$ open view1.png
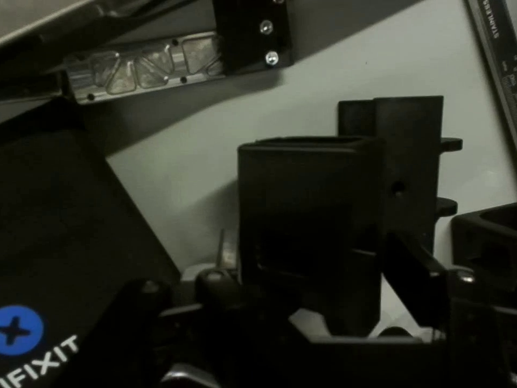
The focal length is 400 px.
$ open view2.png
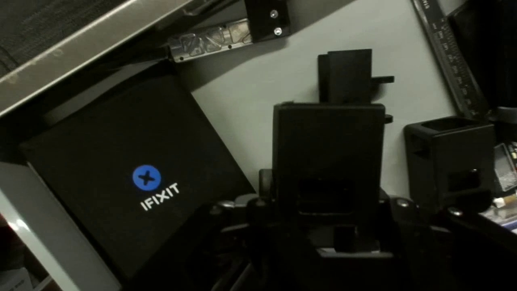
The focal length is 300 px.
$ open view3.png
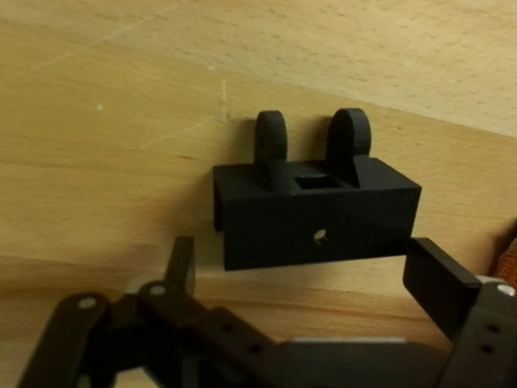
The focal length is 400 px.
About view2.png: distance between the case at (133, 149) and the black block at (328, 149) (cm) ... 15.6
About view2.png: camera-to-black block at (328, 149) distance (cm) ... 13.3
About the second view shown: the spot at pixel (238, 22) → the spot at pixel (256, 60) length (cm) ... 3.2
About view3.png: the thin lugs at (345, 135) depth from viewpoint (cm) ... 15.9
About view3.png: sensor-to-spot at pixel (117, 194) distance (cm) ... 16.2
